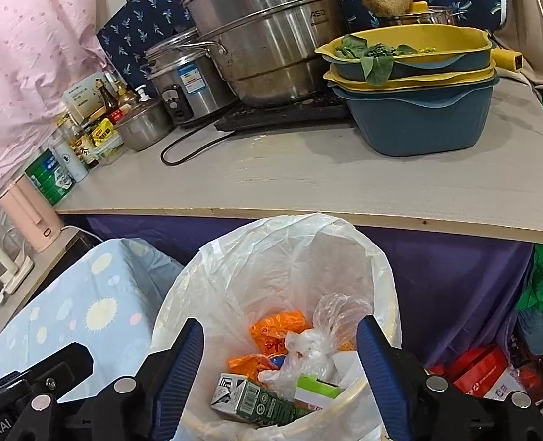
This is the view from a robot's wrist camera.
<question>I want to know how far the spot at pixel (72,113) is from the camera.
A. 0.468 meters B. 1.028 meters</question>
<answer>B. 1.028 meters</answer>
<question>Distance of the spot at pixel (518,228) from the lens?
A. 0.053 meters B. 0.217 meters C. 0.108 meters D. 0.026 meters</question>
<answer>B. 0.217 meters</answer>
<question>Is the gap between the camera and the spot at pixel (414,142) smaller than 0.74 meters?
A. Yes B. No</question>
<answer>A. Yes</answer>
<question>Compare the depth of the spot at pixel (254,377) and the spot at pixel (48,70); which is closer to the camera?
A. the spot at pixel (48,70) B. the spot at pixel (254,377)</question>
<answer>B. the spot at pixel (254,377)</answer>
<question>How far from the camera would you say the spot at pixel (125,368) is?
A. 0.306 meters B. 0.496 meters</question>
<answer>A. 0.306 meters</answer>
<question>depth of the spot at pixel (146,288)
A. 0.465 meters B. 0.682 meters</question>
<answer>A. 0.465 meters</answer>
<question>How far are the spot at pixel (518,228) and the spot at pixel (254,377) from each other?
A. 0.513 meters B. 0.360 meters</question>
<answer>B. 0.360 meters</answer>
